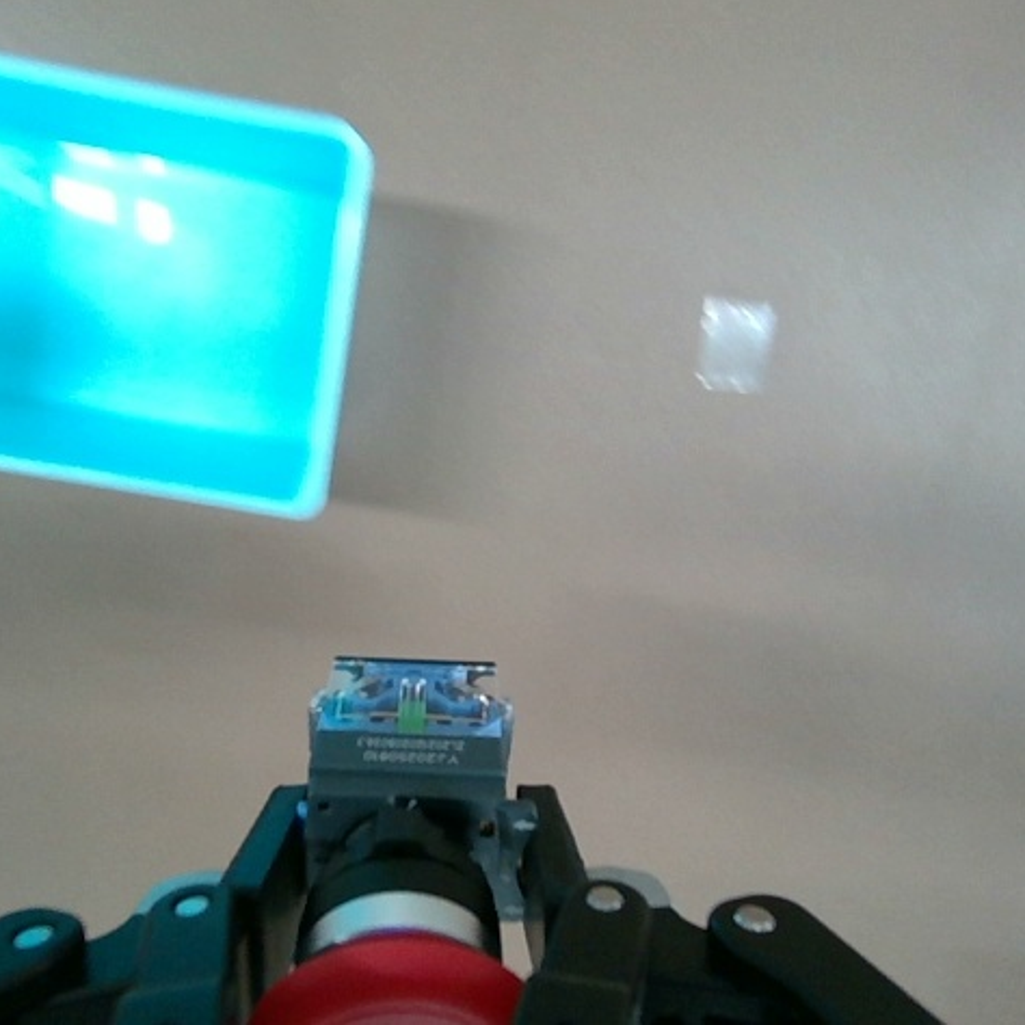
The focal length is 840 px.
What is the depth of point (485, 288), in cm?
30.1
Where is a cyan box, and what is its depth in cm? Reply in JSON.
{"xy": [81, 277], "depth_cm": 29.4}
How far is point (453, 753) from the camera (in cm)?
13.8
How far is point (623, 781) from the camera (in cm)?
34.7
